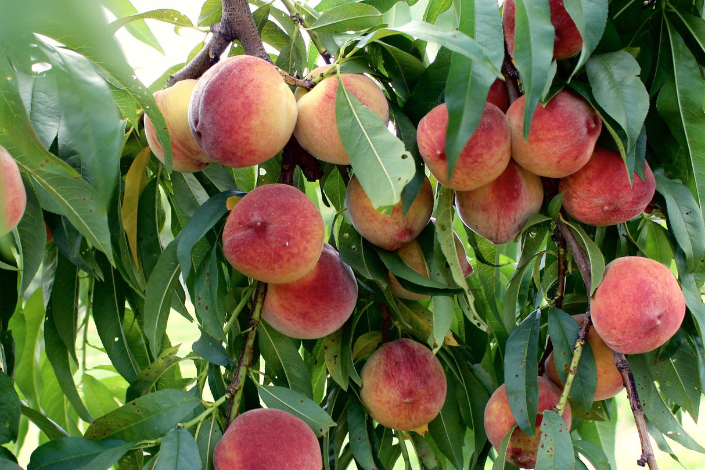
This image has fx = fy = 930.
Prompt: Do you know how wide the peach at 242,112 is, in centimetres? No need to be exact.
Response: 7cm

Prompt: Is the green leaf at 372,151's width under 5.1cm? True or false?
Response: true

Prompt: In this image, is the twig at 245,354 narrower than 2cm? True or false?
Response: true

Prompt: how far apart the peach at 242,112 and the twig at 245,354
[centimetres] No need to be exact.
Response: 17cm

